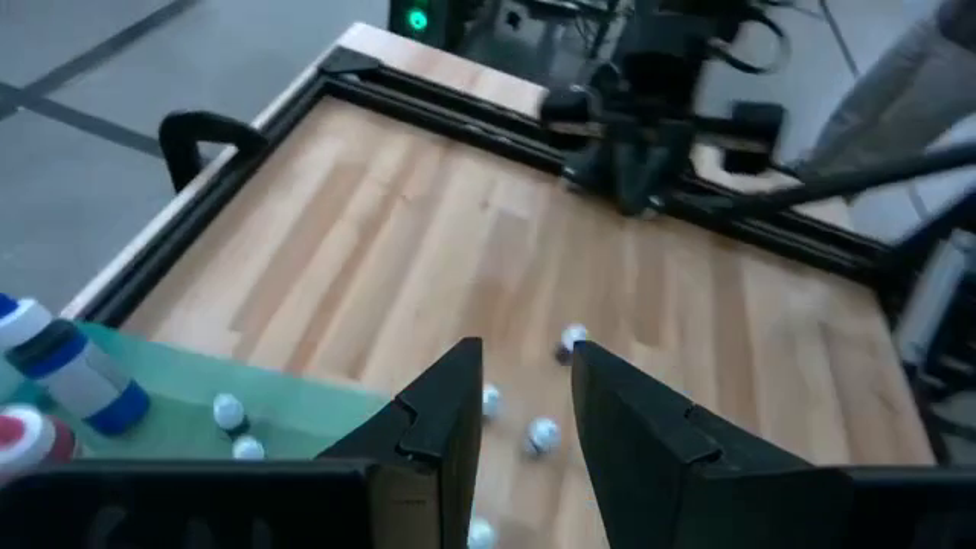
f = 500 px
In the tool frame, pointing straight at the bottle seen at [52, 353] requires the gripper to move down.
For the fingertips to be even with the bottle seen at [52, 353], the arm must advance 15.3 centimeters.
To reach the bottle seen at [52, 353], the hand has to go left.
